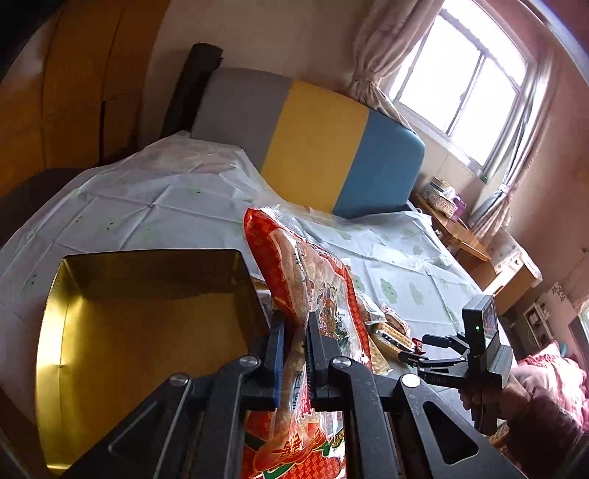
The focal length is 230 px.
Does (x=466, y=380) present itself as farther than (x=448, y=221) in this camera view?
No

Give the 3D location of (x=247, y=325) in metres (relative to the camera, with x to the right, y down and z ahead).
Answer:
(-0.059, 0.091, 0.287)

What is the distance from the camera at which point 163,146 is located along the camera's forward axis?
64.1 cm

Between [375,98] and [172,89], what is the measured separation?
1.09 meters

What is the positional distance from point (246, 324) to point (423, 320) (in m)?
0.38

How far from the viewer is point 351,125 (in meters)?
0.86

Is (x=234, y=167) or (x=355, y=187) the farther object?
(x=355, y=187)

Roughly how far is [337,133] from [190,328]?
94.2 centimetres

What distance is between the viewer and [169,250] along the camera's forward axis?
269 millimetres

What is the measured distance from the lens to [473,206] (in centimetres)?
138.3

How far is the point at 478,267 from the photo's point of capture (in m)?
1.12

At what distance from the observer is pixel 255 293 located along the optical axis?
0.26 meters

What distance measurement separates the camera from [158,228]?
358 mm

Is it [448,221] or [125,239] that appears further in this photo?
[448,221]

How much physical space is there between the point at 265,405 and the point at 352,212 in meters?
1.07

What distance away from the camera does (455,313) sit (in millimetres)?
488

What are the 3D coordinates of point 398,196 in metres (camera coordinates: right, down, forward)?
(0.539, -0.306, 1.029)
